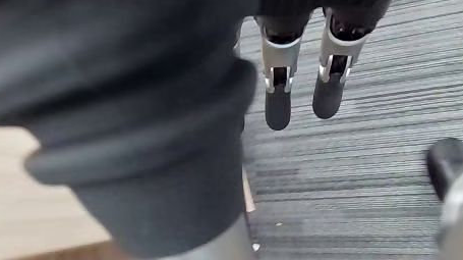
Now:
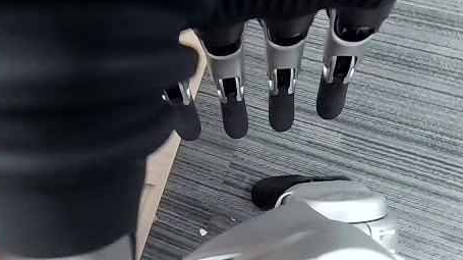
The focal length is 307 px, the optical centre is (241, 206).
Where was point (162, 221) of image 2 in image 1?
hidden
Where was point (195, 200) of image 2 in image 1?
hidden
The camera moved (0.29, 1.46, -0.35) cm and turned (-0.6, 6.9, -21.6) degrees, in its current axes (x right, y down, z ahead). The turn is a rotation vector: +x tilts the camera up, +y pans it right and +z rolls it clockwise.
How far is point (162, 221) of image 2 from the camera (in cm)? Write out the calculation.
Same point in image 1: hidden, so can't triangulate
Depth by eye: about 65.6 cm
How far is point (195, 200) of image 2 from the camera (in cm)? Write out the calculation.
Same point in image 1: hidden, so can't triangulate
Depth by eye: about 64.2 cm
